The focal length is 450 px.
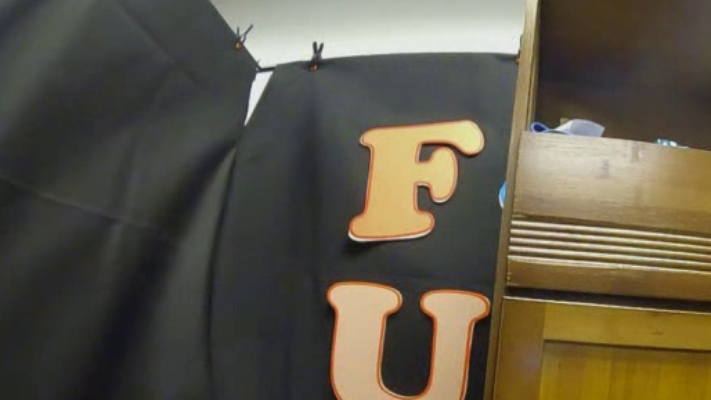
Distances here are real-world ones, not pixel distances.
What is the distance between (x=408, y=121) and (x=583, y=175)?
0.738 m

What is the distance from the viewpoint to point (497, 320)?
0.964ft

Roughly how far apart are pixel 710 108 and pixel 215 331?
3.687 ft

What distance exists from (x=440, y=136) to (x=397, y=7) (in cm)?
85.3

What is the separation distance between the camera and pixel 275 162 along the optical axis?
1.043m

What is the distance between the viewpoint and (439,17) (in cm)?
141.8

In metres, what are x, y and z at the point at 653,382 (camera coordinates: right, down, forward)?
(0.203, 0.141, 0.229)

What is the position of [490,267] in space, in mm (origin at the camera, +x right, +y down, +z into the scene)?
(245, 139, 770)

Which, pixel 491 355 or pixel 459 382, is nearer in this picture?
pixel 491 355

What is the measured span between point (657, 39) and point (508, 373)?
2.353ft

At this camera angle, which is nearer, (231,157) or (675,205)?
(675,205)

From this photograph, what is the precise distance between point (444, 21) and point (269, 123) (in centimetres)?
73.2

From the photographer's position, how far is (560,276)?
286mm

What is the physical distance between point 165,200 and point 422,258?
53.7 cm

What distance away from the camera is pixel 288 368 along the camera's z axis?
847mm

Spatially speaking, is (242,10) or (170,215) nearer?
(170,215)

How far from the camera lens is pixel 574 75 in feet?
2.513

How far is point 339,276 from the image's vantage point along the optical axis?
2.868 feet

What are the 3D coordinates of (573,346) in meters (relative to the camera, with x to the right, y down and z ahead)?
(0.148, 0.113, 0.261)

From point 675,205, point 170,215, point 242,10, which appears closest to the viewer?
point 675,205

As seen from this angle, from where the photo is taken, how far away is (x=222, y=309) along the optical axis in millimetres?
881

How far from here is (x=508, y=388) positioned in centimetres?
26.5

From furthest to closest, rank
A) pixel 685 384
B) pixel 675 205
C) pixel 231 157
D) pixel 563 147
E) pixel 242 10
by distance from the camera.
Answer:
1. pixel 242 10
2. pixel 231 157
3. pixel 563 147
4. pixel 675 205
5. pixel 685 384
